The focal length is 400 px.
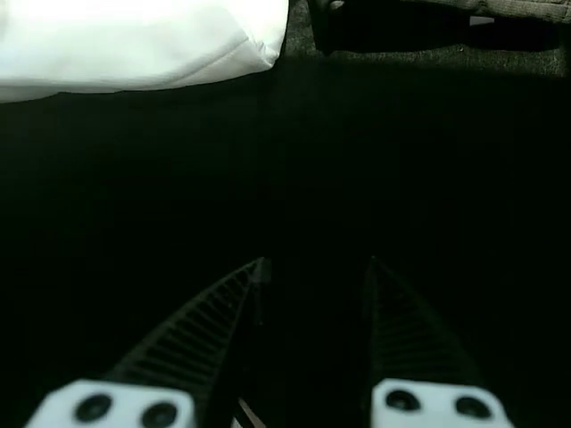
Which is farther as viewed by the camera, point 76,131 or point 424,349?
point 76,131

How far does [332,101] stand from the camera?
239mm

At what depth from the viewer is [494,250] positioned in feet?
0.830

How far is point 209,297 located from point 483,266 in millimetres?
201

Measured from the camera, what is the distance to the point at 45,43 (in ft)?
0.688

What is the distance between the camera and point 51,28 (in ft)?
0.687

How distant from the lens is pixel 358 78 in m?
0.240

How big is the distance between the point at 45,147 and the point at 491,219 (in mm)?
262

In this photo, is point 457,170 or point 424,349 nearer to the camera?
point 424,349

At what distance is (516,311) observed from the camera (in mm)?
252

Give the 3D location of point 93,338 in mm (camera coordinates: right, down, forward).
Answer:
(-104, 71, 223)

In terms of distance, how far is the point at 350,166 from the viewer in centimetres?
24.2

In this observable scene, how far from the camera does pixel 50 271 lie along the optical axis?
8.62 inches

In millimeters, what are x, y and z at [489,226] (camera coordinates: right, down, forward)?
(129, 11, 253)

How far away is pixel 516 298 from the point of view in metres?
0.252

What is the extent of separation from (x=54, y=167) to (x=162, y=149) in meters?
0.057

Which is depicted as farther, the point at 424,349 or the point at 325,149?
the point at 325,149

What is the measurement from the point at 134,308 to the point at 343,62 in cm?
18.4

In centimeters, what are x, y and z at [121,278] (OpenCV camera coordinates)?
(-8.9, 3.9, 22.4)

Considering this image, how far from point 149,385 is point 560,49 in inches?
11.97

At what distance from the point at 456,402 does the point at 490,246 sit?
8.01 inches
